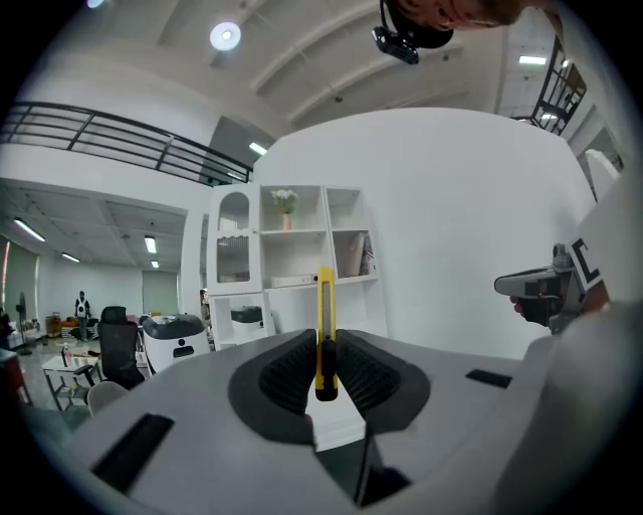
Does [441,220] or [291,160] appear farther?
[291,160]

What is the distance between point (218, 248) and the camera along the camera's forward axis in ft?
2.381

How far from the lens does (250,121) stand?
2.608m

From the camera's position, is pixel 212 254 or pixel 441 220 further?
pixel 441 220

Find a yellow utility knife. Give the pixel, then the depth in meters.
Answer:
[325,323], 0.109 meters

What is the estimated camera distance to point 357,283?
4.008ft

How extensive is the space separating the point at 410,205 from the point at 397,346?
1214mm

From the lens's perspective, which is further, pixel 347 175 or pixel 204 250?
pixel 204 250

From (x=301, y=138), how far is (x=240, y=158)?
261.0 cm

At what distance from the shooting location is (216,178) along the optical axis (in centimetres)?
210.5

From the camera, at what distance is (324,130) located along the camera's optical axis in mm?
1650

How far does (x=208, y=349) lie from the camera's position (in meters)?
0.949

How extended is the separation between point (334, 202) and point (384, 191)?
0.439 metres

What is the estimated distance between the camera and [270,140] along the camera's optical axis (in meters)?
3.255

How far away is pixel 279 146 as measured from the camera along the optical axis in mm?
2182

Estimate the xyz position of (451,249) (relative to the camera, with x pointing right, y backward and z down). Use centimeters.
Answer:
(86.0, -83.9, -3.9)

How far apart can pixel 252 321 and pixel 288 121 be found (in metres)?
5.657

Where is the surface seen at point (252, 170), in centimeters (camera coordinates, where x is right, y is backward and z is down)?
(-142.3, -266.8, -172.3)
